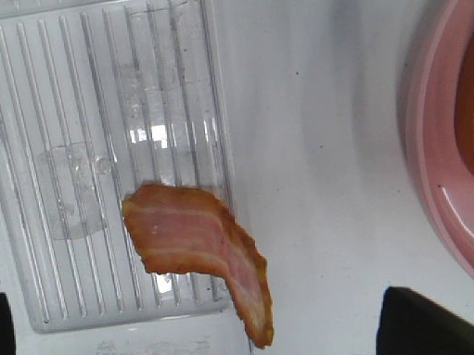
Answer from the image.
L/R of the round pink plate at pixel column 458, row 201 w.r.t. gripper:
right
approach-axis distance from the fingertips to the round pink plate:
116 mm
